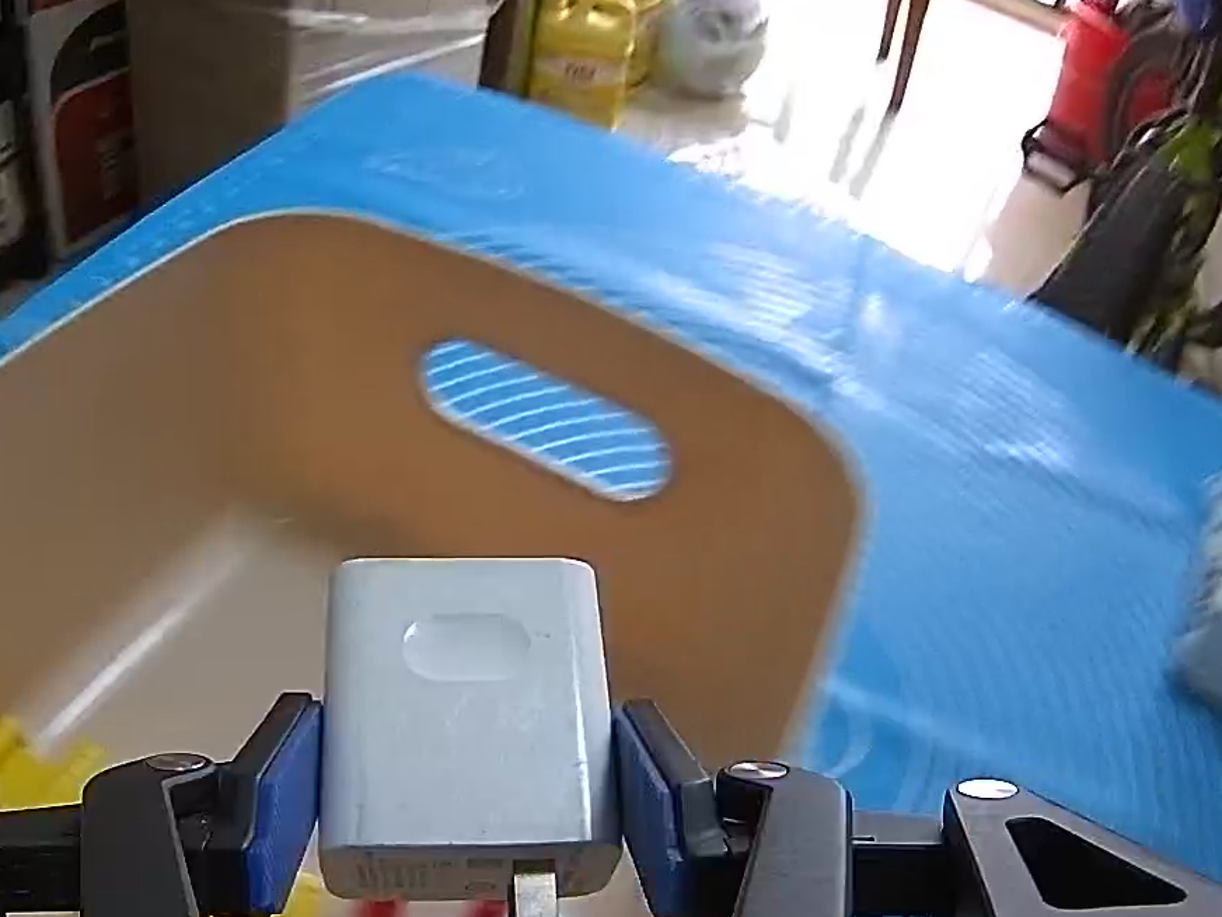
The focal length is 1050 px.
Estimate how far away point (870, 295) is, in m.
0.516
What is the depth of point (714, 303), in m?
0.494
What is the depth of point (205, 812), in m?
0.097
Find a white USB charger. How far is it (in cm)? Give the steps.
Position in the image: (464, 698)
Opposite edges: (323, 768), (611, 768)
Size in the image = 611 − 323 = 288 px
Real size ≈ 3.4 cm
Depth = focal length × real size / size in the image = 1050 × 3.4 / 288 = 12.4 cm
